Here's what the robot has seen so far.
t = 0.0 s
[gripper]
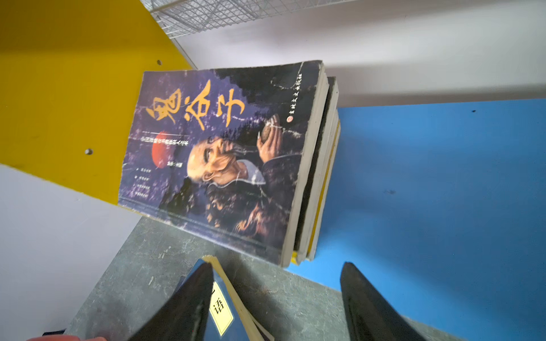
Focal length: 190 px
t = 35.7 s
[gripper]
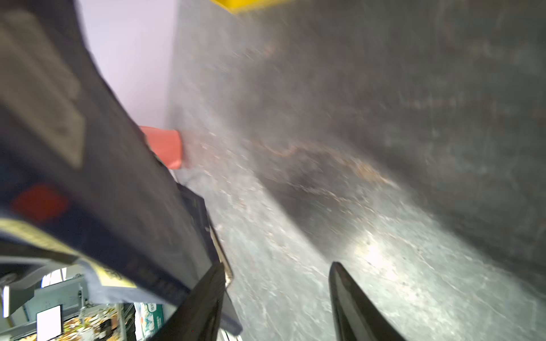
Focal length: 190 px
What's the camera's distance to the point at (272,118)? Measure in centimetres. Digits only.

21.6

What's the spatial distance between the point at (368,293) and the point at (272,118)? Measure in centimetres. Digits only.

17.3

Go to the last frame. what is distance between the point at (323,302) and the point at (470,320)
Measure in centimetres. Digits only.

10.0

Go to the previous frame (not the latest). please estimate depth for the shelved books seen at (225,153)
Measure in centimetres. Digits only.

16.8

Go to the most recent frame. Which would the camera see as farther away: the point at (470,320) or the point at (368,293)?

point at (368,293)

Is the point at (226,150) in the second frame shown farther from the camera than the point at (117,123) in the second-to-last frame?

yep

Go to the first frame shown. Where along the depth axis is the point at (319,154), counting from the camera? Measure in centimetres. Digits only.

14.9

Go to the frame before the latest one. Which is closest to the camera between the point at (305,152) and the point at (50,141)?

point at (305,152)

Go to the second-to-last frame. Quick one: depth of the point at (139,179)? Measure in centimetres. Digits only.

21.0

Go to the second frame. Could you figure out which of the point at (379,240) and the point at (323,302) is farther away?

point at (323,302)

